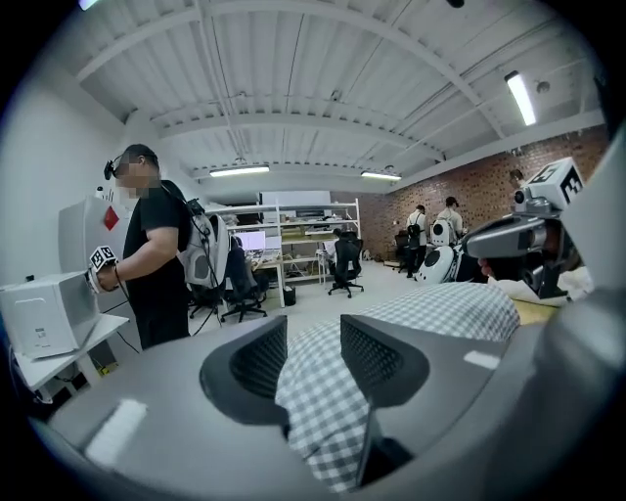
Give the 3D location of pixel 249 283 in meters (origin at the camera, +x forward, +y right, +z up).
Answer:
(1.589, -0.739, -0.437)

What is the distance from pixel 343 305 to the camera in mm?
1917

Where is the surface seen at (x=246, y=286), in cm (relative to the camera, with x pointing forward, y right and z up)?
(154.8, -75.8, -46.2)

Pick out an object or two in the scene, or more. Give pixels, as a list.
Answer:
- pillowcase [323,411]

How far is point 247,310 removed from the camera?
5.543 ft

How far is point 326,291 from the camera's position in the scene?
248.1cm

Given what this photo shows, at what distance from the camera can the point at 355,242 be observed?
2.324 m

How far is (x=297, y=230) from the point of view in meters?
2.996

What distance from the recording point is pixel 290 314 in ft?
5.711

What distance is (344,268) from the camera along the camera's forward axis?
2.231 meters

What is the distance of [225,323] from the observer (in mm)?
1478
